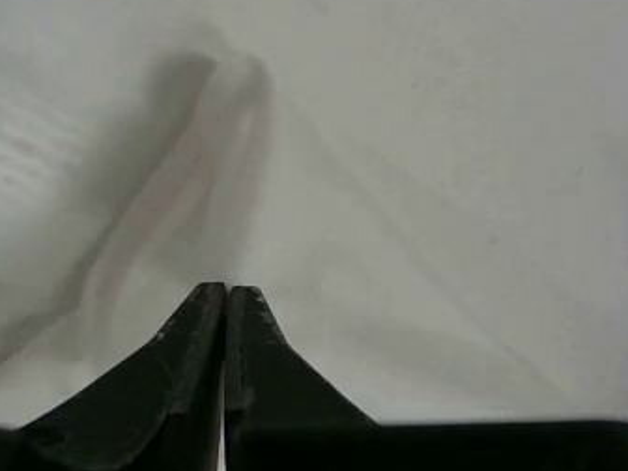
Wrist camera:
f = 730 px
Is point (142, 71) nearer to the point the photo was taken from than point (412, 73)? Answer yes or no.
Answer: yes
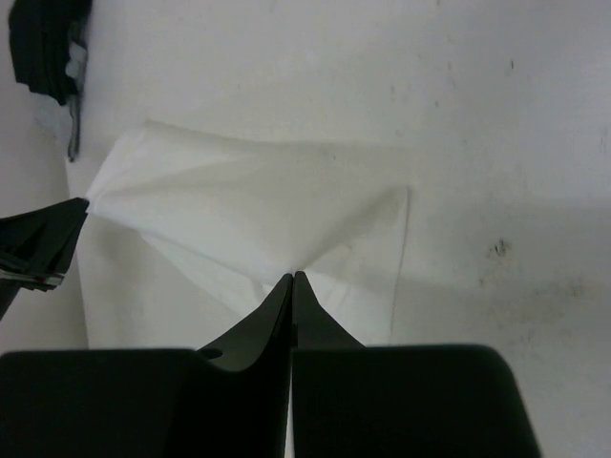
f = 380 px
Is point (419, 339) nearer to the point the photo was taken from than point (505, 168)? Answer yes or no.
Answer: no
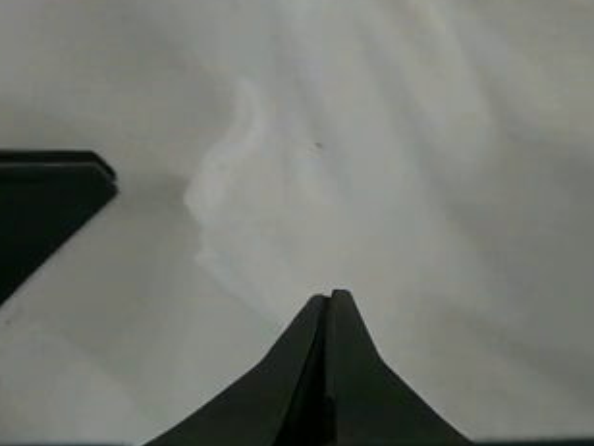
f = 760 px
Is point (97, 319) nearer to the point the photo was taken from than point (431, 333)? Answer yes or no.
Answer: no
